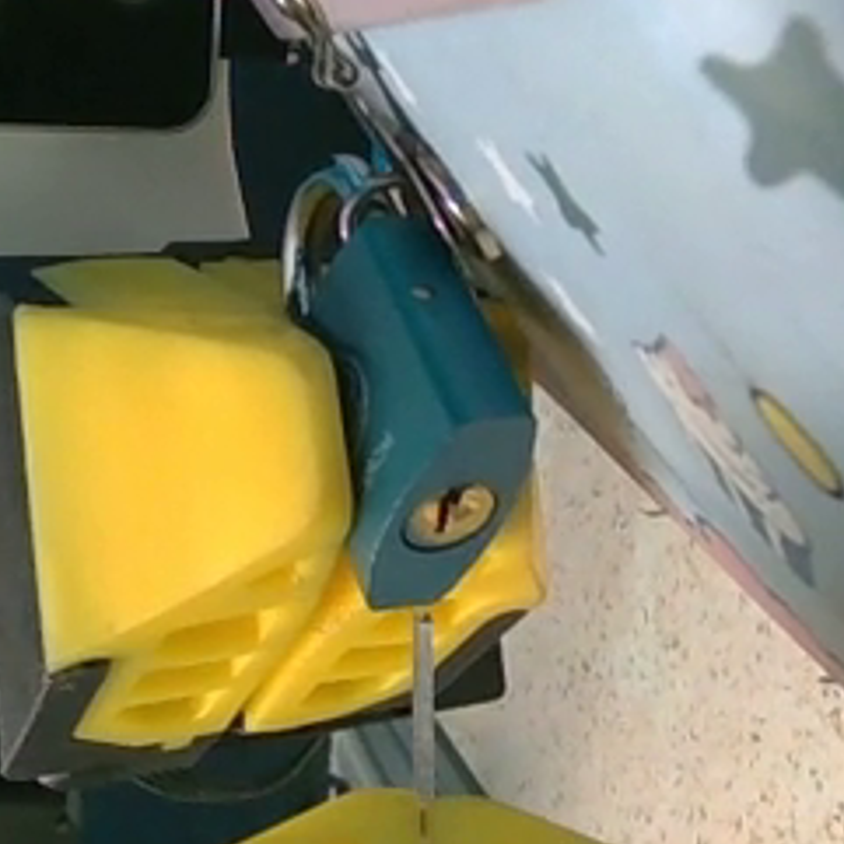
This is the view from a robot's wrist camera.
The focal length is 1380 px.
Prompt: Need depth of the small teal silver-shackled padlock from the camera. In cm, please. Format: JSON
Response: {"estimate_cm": 10.7}

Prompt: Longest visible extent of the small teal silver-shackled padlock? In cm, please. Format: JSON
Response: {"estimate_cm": 3.8}

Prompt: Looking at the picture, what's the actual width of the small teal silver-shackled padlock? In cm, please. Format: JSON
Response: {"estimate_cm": 1.5}

